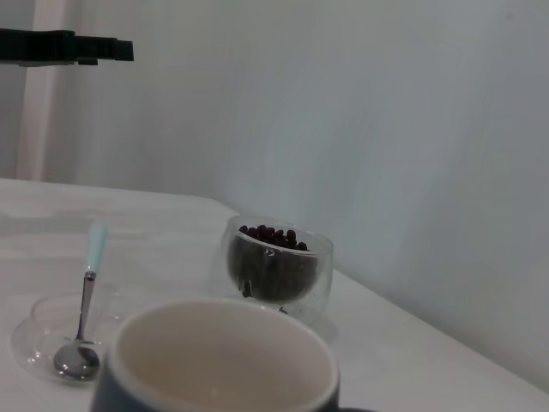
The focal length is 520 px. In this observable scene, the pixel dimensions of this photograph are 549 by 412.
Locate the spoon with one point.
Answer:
(86, 292)

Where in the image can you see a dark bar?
(60,47)

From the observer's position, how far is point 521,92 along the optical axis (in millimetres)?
450

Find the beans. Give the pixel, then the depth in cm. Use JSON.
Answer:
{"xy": [273, 233], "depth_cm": 39.9}

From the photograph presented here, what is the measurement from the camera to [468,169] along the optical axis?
487mm

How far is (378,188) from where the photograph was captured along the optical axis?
1.840 ft

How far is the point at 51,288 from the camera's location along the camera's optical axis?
40.0cm

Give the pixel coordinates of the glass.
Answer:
(276, 268)

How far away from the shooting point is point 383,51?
0.554 metres

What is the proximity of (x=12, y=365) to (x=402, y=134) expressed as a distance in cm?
40.3

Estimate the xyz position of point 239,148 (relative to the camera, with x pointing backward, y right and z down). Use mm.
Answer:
(-735, -58, -83)

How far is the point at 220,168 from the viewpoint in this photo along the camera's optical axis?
0.774 metres

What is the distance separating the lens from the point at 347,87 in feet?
1.931

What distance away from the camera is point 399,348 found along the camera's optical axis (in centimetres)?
43.8

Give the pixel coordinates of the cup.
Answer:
[219, 360]

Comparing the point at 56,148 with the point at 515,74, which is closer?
the point at 515,74

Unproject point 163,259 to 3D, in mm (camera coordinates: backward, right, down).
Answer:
(-510, -115, 51)

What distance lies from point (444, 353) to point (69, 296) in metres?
0.307

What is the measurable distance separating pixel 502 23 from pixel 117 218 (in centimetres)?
44.1

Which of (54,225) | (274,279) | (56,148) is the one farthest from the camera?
(56,148)

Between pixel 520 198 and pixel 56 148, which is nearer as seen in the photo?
pixel 520 198

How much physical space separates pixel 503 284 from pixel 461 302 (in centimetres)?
4.5
